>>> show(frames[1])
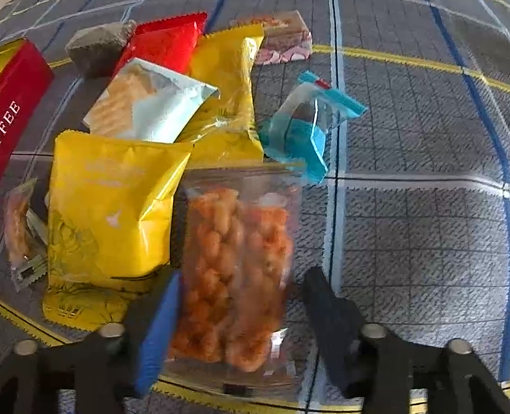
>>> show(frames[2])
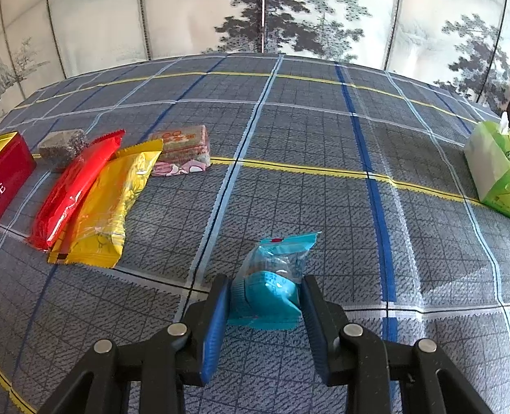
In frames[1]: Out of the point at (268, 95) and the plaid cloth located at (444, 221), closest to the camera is the plaid cloth located at (444, 221).
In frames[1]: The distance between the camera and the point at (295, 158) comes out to 142 mm.
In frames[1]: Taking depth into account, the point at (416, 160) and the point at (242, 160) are 94 mm apart.
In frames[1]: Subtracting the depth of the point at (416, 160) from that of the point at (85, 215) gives -35 mm.
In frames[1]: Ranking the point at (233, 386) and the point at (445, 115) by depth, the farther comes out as the point at (445, 115).
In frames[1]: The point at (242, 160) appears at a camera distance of 143 mm.
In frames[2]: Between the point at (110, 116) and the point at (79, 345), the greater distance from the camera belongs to the point at (110, 116).
